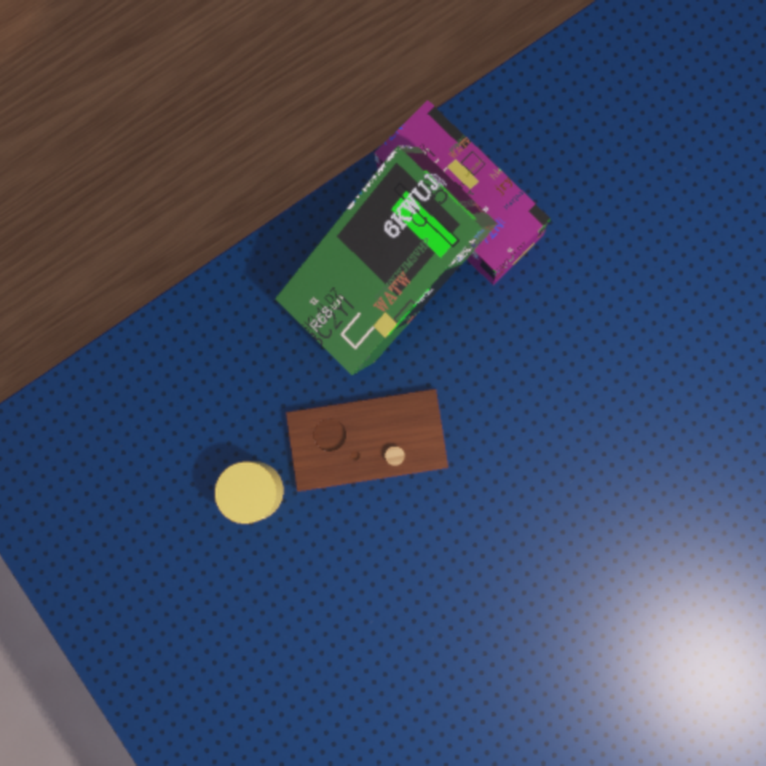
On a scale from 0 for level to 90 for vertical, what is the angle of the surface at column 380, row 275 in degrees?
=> 25°.
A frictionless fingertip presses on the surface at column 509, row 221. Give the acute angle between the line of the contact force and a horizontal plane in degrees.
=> 90°.
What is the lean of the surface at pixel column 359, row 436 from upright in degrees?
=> 90°.
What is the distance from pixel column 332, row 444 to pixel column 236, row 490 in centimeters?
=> 9 centimetres.
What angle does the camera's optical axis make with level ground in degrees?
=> 84°.
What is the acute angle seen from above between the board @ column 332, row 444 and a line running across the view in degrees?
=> 9°.
